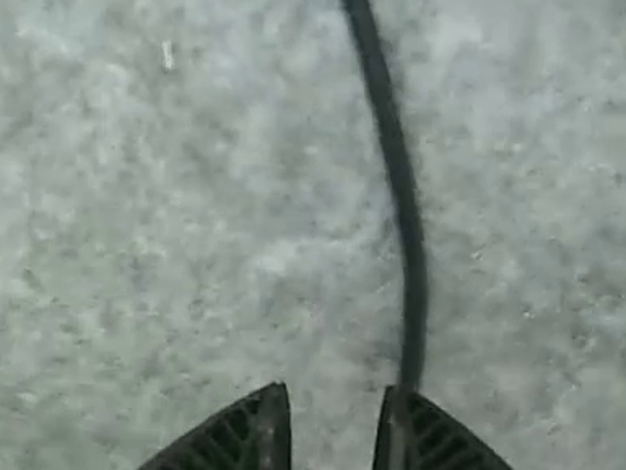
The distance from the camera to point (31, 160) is 5.3 inches.
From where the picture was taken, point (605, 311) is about 6.0 inches away.
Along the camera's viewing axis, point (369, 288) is 5.7 inches out.
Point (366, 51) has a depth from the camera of 5.2 inches.
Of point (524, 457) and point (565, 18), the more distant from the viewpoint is point (524, 457).
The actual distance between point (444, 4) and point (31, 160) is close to 3.0 inches.
